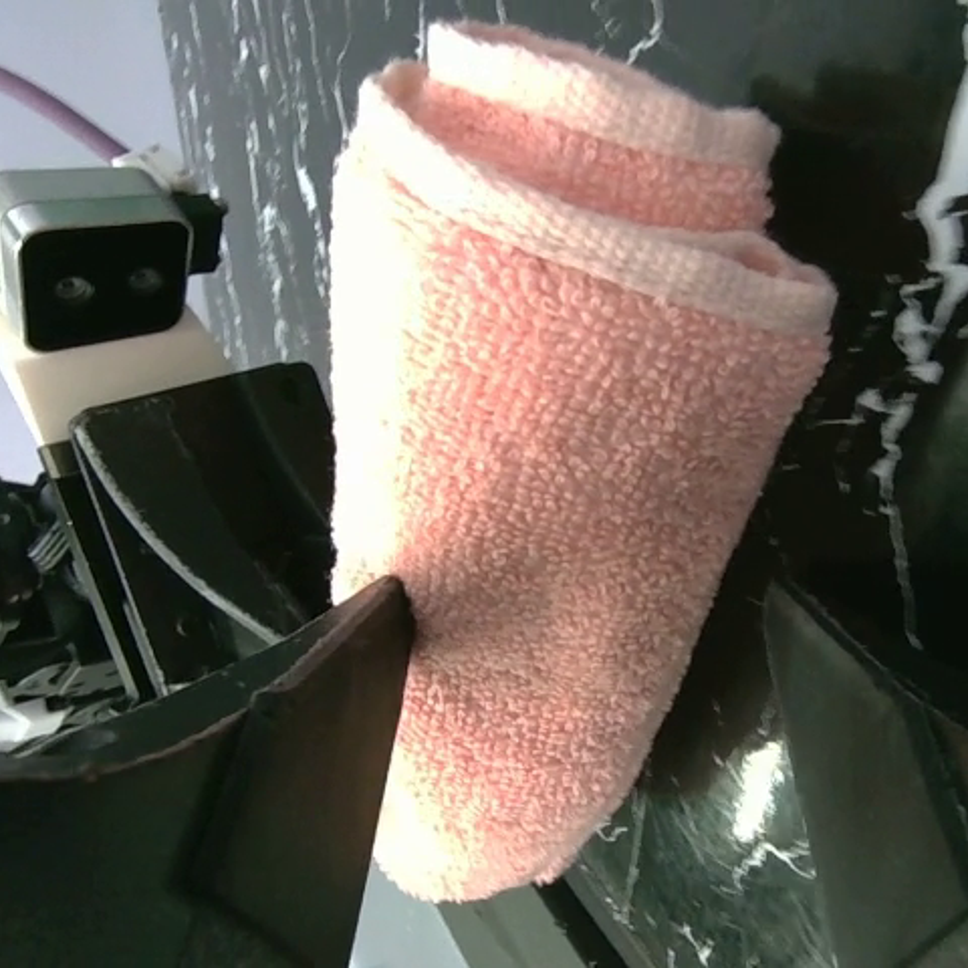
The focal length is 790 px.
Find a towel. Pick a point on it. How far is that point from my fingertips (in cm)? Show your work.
Where the fingertips would meet: at (587, 595), depth ≈ 14.9 cm
Towel: at (581, 347), depth ≈ 10.9 cm
Forward = object depth - fingertip depth = 10.9 - 14.9 = -4.0 cm
Right of the fingertips ≈ 0.0 cm
Down from the fingertips ≈ -3.9 cm
Distance = √(forward² + right² + down²) = √((-4.0)² + 0.0² + (-3.9)²) = 5.6 cm
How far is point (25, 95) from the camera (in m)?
0.550
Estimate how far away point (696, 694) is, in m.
0.183
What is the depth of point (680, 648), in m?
0.147
